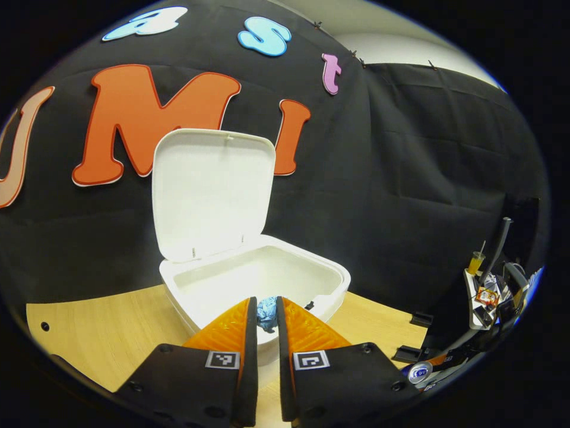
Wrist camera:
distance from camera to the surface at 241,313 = 115 mm.
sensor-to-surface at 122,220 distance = 289 mm.
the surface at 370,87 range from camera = 739 mm.
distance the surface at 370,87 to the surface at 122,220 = 1226 mm.
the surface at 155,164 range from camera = 149 mm.
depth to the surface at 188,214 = 199 mm.
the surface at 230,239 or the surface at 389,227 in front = The surface at 230,239.
